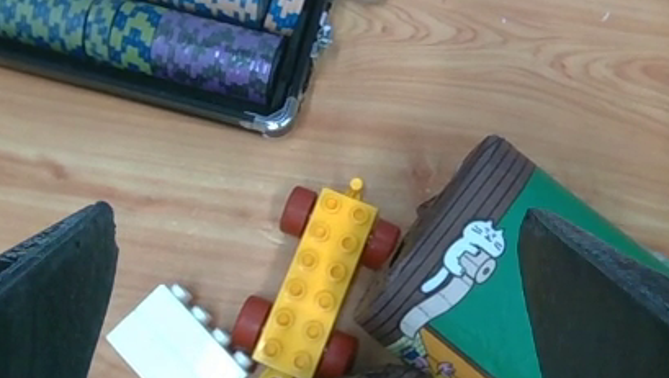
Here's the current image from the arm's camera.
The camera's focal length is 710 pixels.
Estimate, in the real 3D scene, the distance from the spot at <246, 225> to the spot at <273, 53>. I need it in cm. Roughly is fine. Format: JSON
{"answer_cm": 10}
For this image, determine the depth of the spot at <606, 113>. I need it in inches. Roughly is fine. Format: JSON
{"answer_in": 17}
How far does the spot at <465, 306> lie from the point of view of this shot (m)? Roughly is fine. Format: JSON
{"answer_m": 0.30}
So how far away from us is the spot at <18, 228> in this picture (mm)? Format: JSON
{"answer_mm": 397}
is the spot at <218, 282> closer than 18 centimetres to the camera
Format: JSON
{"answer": false}
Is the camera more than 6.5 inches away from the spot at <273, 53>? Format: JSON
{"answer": true}
